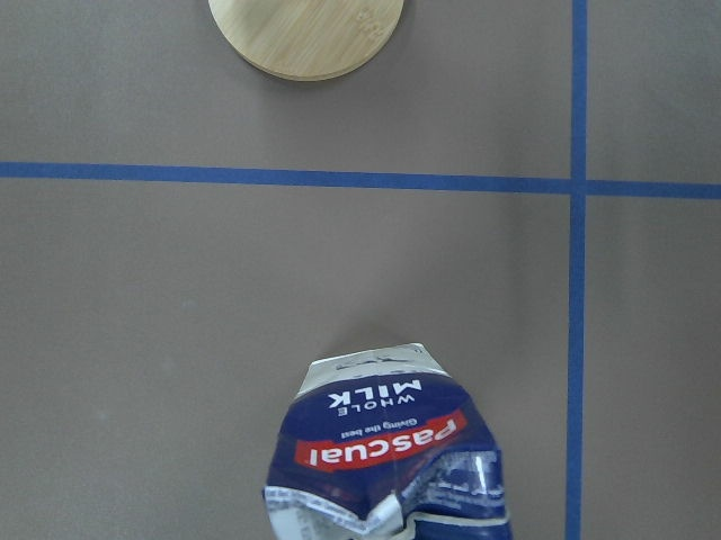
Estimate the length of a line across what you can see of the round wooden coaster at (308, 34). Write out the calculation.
Physical span ≈ 10.1 cm
Edges: (228, 41), (388, 41)
Span in pixels = 388 − 228 = 160 px
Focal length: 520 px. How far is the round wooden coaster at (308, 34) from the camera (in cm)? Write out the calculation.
Depth = focal length × physical span / span in pixels = 520 × 10.1 / 160 = 32.8 cm
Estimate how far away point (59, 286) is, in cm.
33.4
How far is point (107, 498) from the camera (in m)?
0.33
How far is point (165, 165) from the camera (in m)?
0.34
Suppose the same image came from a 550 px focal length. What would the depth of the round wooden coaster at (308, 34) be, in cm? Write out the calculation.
Depth = focal length × physical span / span in pixels = 550 × 10.1 / 160 = 34.7 cm
